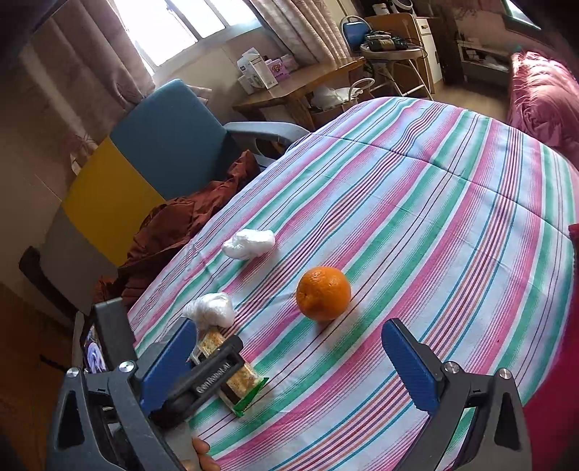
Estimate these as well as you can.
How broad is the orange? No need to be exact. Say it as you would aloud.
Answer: forty-eight millimetres
